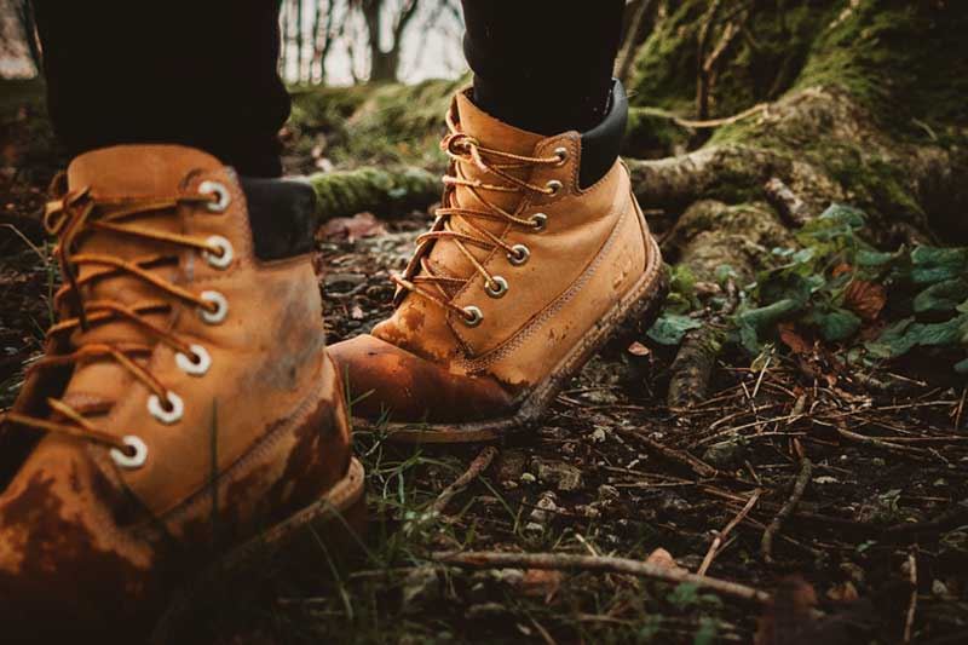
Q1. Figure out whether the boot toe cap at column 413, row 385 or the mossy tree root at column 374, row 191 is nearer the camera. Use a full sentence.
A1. Depth-wise, of the mossy tree root at column 374, row 191 and the boot toe cap at column 413, row 385, the nearer is the boot toe cap.

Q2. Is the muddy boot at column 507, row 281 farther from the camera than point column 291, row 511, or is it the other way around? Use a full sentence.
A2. Out of the muddy boot at column 507, row 281 and point column 291, row 511, the one further from the camera is the muddy boot at column 507, row 281.

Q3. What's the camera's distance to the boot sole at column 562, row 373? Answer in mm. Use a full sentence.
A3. The camera sees the boot sole at column 562, row 373 at a depth of 710 mm.

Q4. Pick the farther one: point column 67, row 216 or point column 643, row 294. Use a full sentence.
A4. Between point column 643, row 294 and point column 67, row 216, the one that lies farther from the camera is point column 643, row 294.

